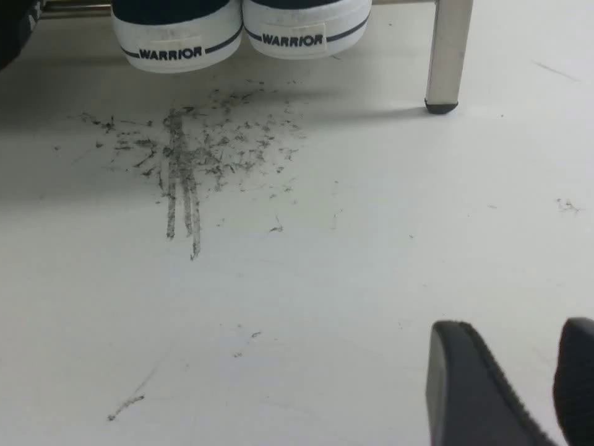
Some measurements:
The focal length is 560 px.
Q: Could you estimate how much farther the steel shelf leg at pixel 446,56 is from the camera than the spot at pixel 262,390? No need to be exact. Answer in a sentence.
A: The front-to-back separation from the spot at pixel 262,390 back to the steel shelf leg at pixel 446,56 is 0.12 meters.
Q: Could you estimate how much farther the spot at pixel 211,20 is from the camera than the spot at pixel 267,397? No need to be exact. Answer in a sentence.
A: The front-to-back separation from the spot at pixel 267,397 back to the spot at pixel 211,20 is 0.05 meters.
Q: Estimate the distance between the camera and the spot at pixel 246,278. No need to be exact. Answer in a sentence.
A: The z-distance from the camera to the spot at pixel 246,278 is 0.29 meters.
Q: Give me the depth of the spot at pixel 421,358. No need to be exact. Answer in a sentence.
A: The depth of the spot at pixel 421,358 is 0.25 meters.
